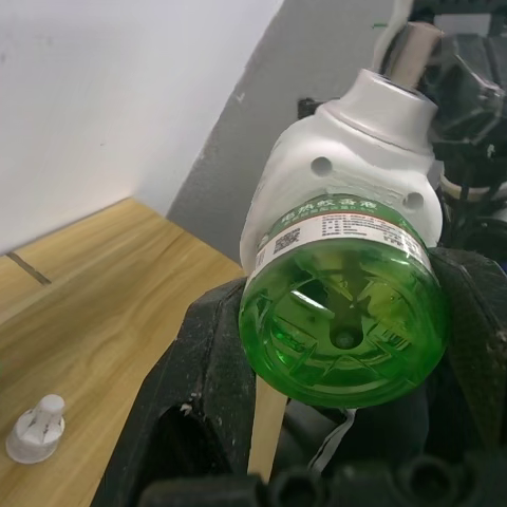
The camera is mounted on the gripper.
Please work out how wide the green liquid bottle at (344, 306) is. The true width of the green liquid bottle at (344, 306) is 4.1 centimeters.
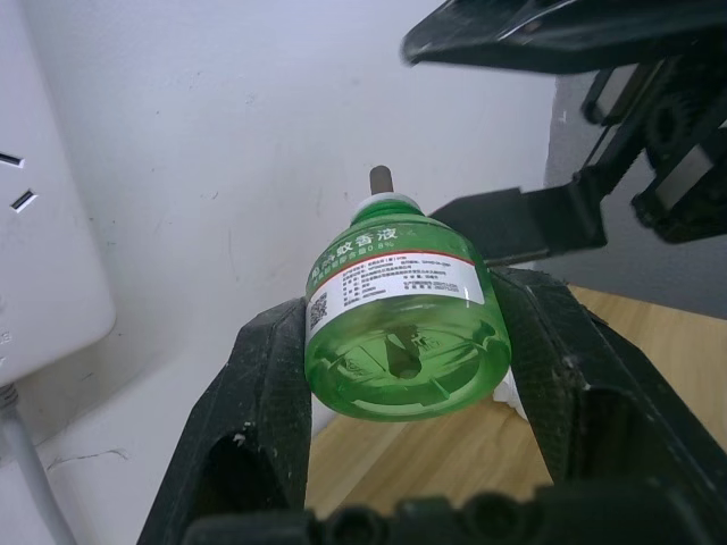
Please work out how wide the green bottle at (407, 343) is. The true width of the green bottle at (407, 343) is 4.6 centimeters.
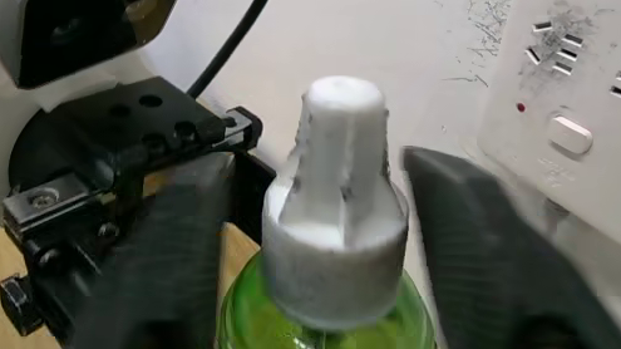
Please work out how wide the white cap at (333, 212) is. The true width of the white cap at (333, 212) is 2.5 centimeters.
